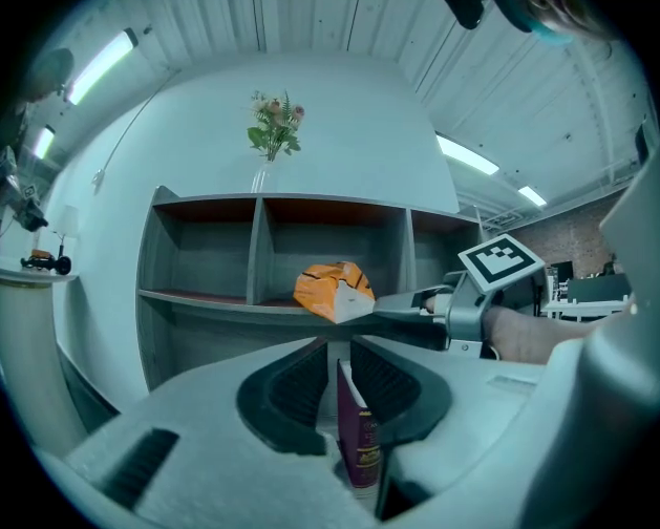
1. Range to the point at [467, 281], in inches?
Its depth is about 4.7 in.
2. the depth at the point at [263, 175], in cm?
That's 33.7 cm.
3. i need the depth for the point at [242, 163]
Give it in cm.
43.0 cm from the camera.
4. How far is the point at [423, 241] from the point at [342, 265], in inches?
That's roughly 13.0 in.
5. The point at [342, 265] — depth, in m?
Estimated at 0.289 m.
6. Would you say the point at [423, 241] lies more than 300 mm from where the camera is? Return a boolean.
true
